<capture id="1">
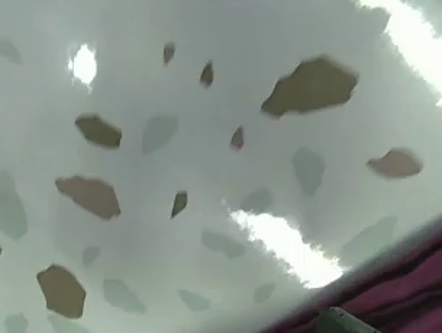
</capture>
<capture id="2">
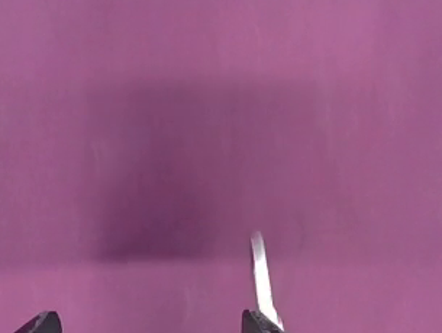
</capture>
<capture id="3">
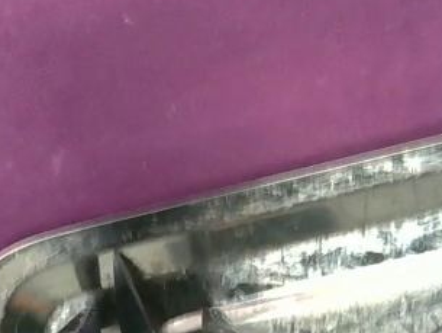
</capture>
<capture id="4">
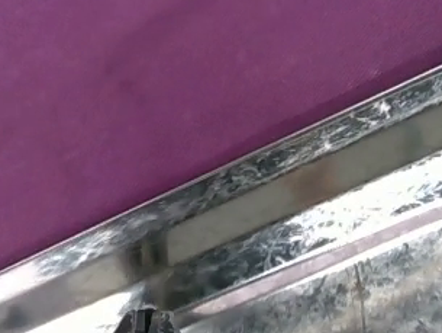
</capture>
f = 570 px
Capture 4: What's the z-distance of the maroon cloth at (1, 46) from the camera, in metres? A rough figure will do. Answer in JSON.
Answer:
{"result_m": 0.14}
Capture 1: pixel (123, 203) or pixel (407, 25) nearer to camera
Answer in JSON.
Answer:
{"result": "pixel (407, 25)"}
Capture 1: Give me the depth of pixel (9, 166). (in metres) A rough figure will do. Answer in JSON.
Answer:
{"result_m": 0.17}
